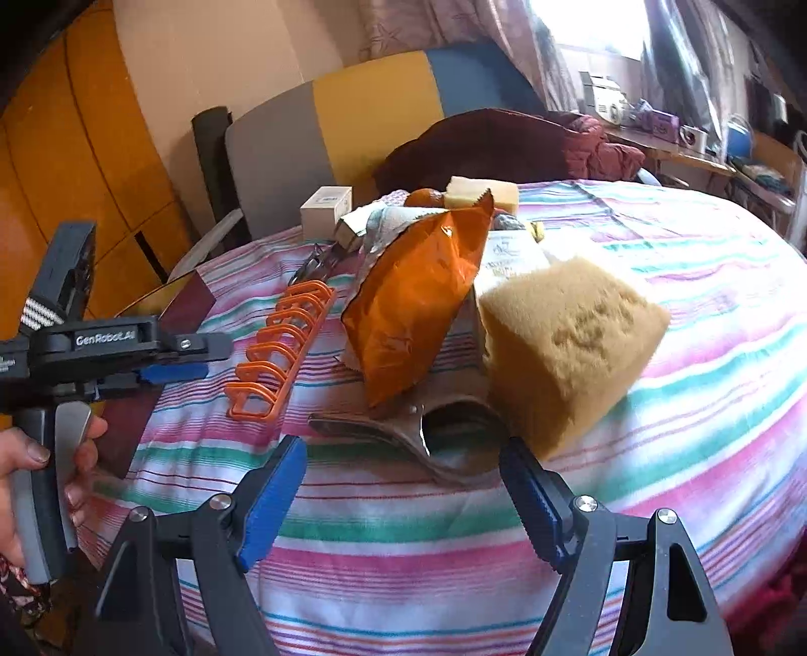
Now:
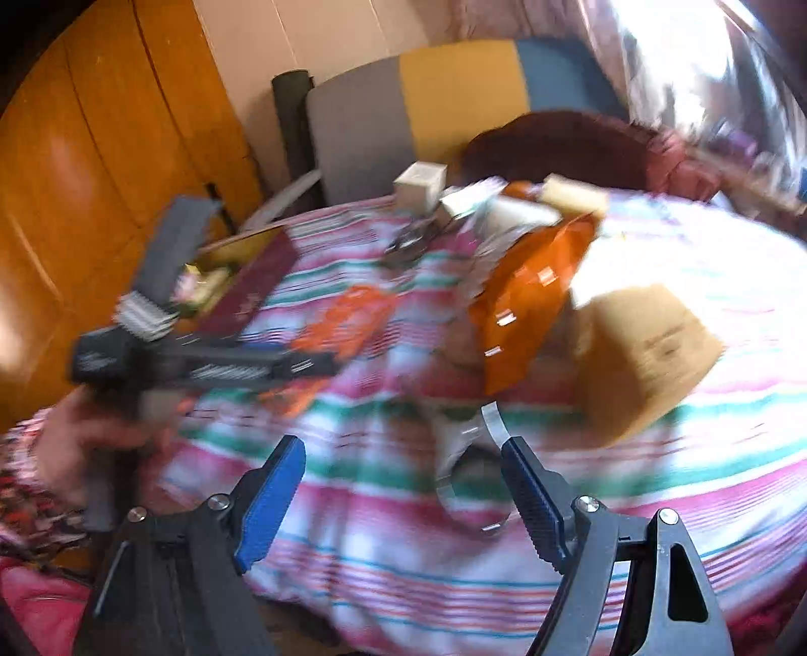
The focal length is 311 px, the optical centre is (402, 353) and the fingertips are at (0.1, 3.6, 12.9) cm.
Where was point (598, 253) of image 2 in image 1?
[510, 246]
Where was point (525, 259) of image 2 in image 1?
[405, 254]
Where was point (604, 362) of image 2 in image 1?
[512, 363]
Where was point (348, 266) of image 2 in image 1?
[258, 304]
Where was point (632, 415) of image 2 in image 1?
[556, 422]
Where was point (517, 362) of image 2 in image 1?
[408, 372]
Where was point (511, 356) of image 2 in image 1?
[398, 365]
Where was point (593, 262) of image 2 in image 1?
[503, 255]
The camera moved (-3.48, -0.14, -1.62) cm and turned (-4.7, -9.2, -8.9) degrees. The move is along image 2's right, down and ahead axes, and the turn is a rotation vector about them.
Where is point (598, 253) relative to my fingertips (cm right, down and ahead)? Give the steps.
In image 1: (510, 246)
Lens distortion: too large to triangulate
Depth by eye ≈ 19.1 cm
Right of the camera ≈ 14.7 cm
Down from the camera ≈ -7.5 cm
From the fingertips = (right, down, depth) − fingertips = (14.7, -7.5, 19.1) − (0.1, 3.6, 12.9) = (14.6, -11.1, 6.2) cm
Between the fingers? no
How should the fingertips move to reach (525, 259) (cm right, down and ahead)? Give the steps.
In image 1: (405, 254)
Lens distortion: too large to triangulate
Depth by eye ≈ 15.4 cm
Right of the camera ≈ 6.7 cm
Down from the camera ≈ -5.1 cm
From the fingertips = (right, down, depth) − fingertips = (6.7, -5.1, 15.4) − (0.1, 3.6, 12.9) = (6.6, -8.7, 2.5) cm
Between the fingers? no
